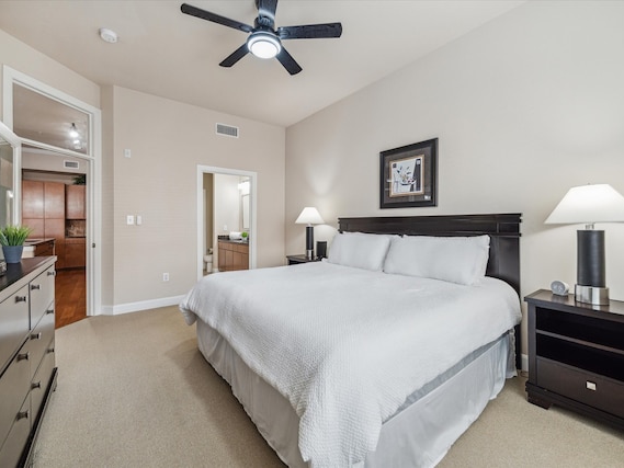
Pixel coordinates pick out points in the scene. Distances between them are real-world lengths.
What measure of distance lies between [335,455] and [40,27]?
4040 millimetres

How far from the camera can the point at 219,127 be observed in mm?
4567

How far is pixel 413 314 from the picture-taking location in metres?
1.54

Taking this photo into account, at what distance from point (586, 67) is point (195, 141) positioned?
434 cm

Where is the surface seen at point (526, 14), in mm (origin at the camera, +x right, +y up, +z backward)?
(1745, 1788, -2439)

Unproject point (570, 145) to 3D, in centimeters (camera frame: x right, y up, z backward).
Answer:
(194, 67, -227)

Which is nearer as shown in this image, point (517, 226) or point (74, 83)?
point (517, 226)

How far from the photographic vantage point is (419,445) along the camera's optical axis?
4.70 ft

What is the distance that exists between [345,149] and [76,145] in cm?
380

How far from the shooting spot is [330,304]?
65.9 inches

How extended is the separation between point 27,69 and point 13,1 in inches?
31.4

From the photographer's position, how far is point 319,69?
332 centimetres

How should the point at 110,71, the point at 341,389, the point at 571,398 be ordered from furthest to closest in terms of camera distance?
the point at 110,71 > the point at 571,398 > the point at 341,389

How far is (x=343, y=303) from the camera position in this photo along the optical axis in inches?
66.8

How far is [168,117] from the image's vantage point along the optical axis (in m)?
4.05

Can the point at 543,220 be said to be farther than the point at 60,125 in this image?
No

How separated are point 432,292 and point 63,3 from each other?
3.68 meters

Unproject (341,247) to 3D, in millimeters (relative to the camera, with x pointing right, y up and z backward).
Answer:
(344, -161, -3457)

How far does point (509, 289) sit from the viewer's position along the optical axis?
7.66 feet

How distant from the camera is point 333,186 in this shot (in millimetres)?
4325

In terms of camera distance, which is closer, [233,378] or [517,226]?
[233,378]

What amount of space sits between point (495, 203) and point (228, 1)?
2.84 meters

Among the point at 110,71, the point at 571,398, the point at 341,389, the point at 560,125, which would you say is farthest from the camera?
the point at 110,71
